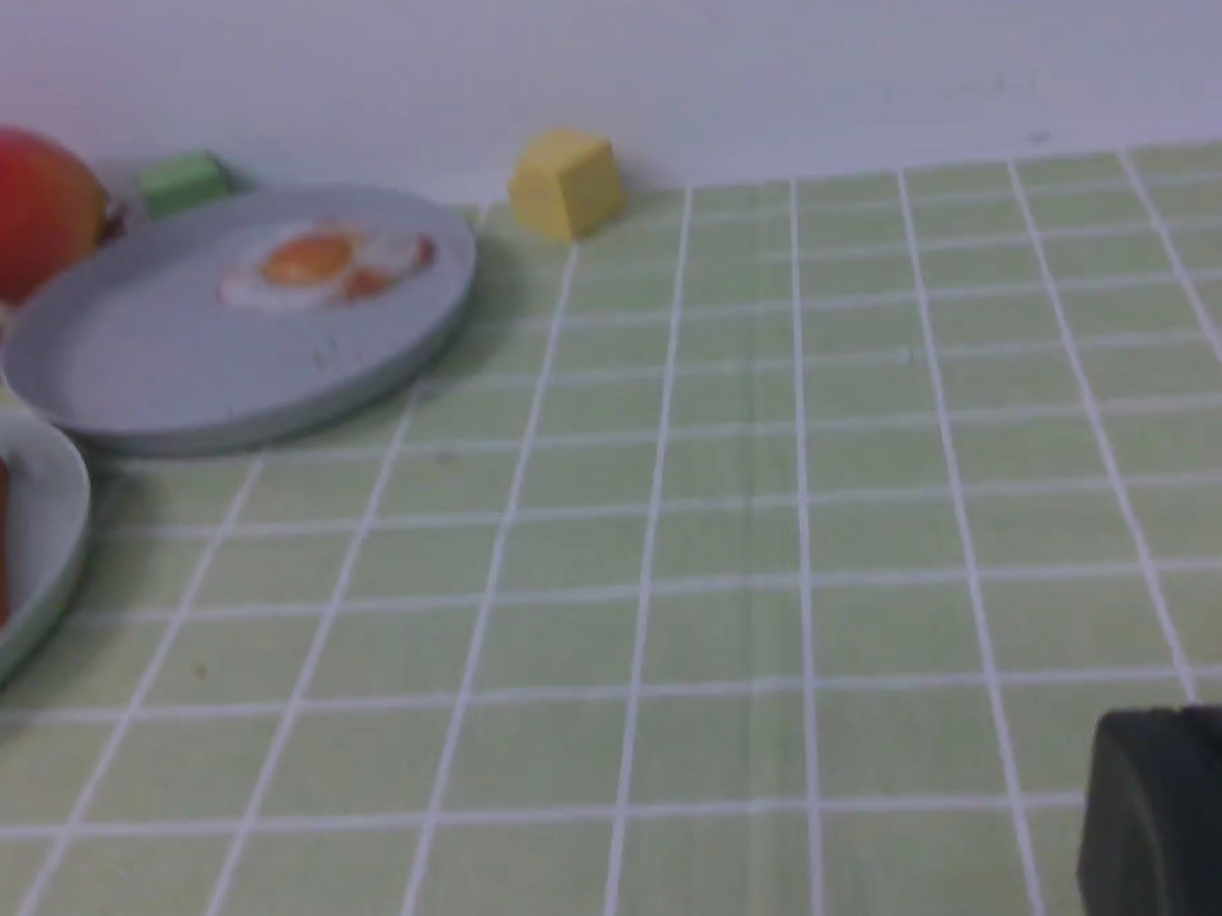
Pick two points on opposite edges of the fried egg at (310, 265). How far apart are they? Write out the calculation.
Real span: about 9.1 cm
Endpoints: (219, 284), (431, 241)
Apparent span = sqrt((431 - 219)^2 + (284 - 241)^2) = 216 px
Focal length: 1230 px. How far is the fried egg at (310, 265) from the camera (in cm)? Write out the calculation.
Depth = focal length * real span / apparent span = 1230 * 9.1 / 216 = 51.8 cm
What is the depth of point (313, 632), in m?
0.37
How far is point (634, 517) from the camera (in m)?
0.39
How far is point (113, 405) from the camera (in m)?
0.47
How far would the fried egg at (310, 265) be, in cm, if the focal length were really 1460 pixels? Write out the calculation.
Depth = focal length * real span / apparent span = 1460 * 9.1 / 216 = 61.5 cm
